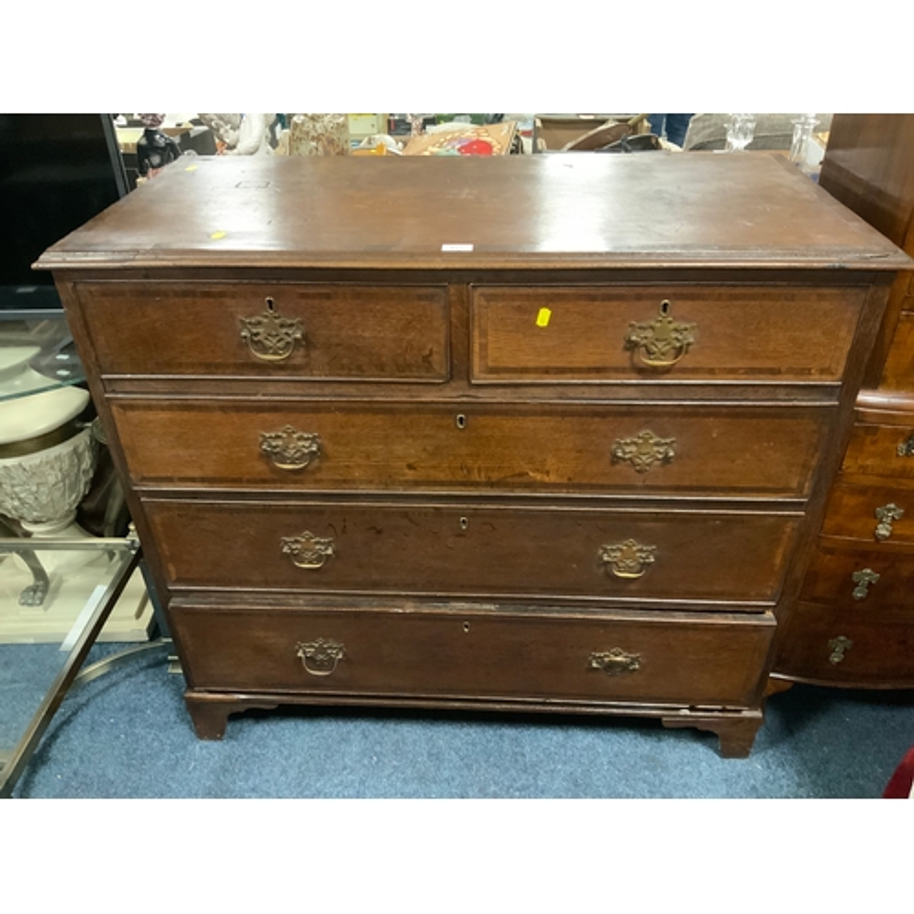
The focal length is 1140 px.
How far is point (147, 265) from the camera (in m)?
1.45
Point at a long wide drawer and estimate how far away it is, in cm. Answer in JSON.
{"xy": [472, 448], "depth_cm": 157.5}
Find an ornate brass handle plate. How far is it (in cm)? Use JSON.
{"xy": [660, 339], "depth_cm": 146.3}
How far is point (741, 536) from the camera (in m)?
1.63
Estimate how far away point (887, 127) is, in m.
1.57
